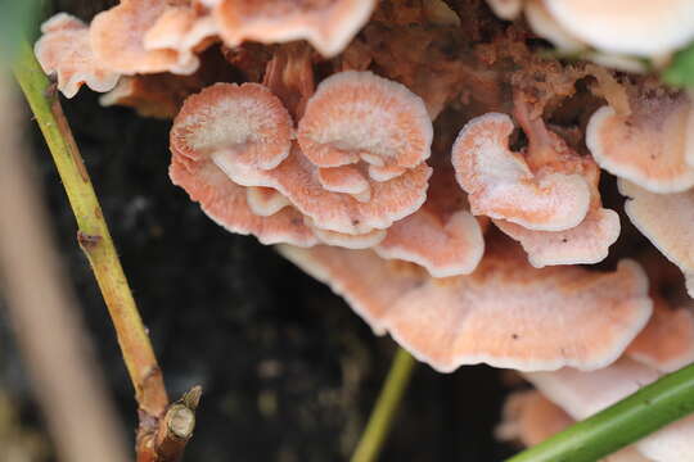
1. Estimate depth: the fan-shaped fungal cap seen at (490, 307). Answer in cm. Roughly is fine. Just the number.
18
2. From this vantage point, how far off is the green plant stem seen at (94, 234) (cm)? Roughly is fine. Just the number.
16
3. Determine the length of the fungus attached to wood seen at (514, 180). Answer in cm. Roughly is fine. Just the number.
2
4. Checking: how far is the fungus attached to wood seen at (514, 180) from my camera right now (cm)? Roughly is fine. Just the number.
16
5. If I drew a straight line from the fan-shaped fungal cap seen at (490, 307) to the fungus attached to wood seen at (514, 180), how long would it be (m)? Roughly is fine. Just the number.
0.03
